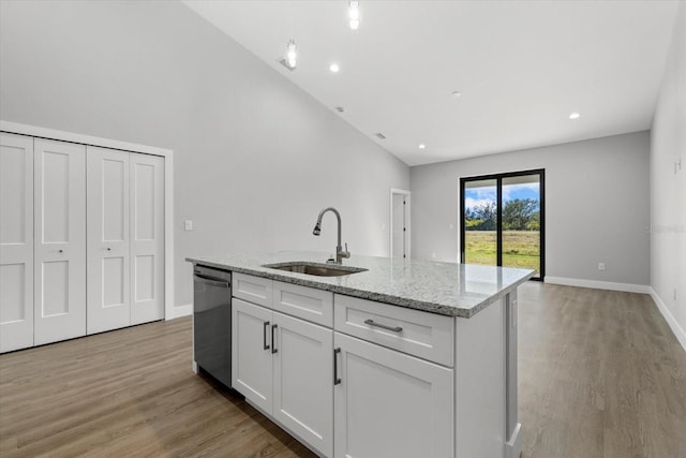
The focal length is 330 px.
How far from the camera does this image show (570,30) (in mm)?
3236

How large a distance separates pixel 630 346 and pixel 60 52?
233 inches

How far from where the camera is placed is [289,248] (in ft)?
17.2

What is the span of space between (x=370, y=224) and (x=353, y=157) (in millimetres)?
1452

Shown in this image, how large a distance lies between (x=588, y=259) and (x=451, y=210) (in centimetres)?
265

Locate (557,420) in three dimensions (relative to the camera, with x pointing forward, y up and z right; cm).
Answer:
(183, -108, 121)

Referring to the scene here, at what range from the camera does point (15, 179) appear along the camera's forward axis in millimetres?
2902

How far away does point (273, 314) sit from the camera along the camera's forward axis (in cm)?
168

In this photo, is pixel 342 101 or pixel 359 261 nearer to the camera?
pixel 359 261

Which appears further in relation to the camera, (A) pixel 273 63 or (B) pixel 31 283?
(A) pixel 273 63

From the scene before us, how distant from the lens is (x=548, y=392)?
2.16m

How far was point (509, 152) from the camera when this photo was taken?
256 inches

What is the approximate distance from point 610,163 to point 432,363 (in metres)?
6.22

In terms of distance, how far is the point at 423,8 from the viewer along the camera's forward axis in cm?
331

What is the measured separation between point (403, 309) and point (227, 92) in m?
4.23

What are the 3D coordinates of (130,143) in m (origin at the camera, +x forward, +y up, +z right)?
(3.52, 0.92, -2.29)

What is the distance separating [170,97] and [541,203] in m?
6.29

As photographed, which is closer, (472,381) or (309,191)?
(472,381)

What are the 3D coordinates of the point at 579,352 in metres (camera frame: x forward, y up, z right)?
(2.81, -1.06, 2.03)

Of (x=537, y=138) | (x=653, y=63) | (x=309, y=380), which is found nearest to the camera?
(x=309, y=380)

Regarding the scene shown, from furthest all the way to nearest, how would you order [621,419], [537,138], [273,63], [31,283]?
[537,138]
[273,63]
[31,283]
[621,419]

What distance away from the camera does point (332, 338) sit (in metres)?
1.35

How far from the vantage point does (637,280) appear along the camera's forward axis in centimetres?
522
